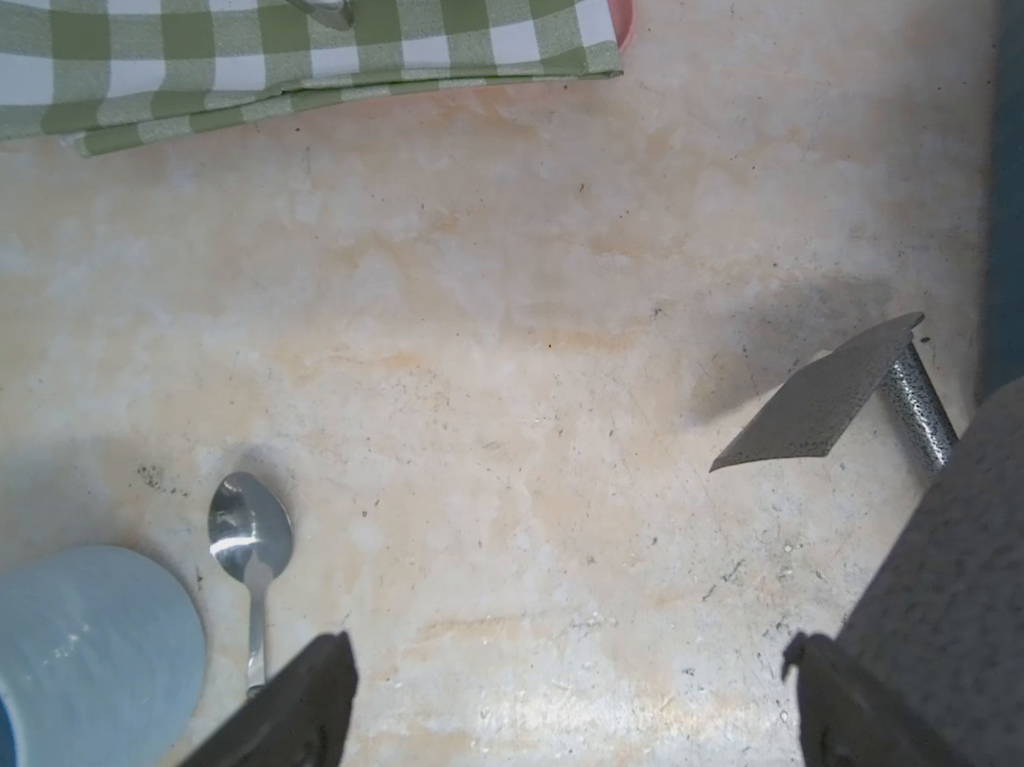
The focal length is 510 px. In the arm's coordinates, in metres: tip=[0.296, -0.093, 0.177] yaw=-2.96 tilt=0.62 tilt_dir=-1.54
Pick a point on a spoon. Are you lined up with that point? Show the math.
Spoon: pixel (248, 522)
Where the gripper would land if lowered straight down: (520, 515)
Offset right in the image ≈ -0.123 m
Offset up in the image ≈ 0.001 m
Image right, in the arm's axes = (cos(yaw), sin(yaw)) = (cos(-2.96), sin(-2.96)) = (-0.984, -0.181)
Image up, in the arm's axes = (-sin(yaw), cos(yaw)) = (0.181, -0.984)
Move = offset right * image right + offset up * image up = -0.123 * (-0.984, -0.181) + 0.001 * (0.181, -0.984) = (0.121, 0.021) m
Goal = tip + move = (0.296, -0.093) + (0.121, 0.021) = (0.417, -0.072) m
Length of the move = sqrt(0.121^2 + 0.021^2) = 0.123 m
Lined up (within 0.02 m)? 0.123 >= 0.02, so no
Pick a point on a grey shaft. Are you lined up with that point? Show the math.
Grey shaft: pixel (906, 386)
Where the gripper would land if lowered straight down: (520, 515)
Offset right in the image ≈ 0.187 m
Offset up in the image ≈ 0.059 m
Image right, in the arm's axes = (cos(yaw), sin(yaw)) = (cos(-2.96), sin(-2.96)) = (-0.984, -0.181)
Image up, in the arm's axes = (-sin(yaw), cos(yaw)) = (0.181, -0.984)
Move = offset right * image right + offset up * image up = 0.187 * (-0.984, -0.181) + 0.059 * (0.181, -0.984) = (-0.173, -0.092) m
Goal = tip + move = (0.296, -0.093) + (-0.173, -0.092) = (0.123, -0.185) m
Length of the move = sqrt((-0.173)^2 + (-0.092)^2) = 0.196 m
Lined up (within 0.02 m)? 0.196 >= 0.02, so no
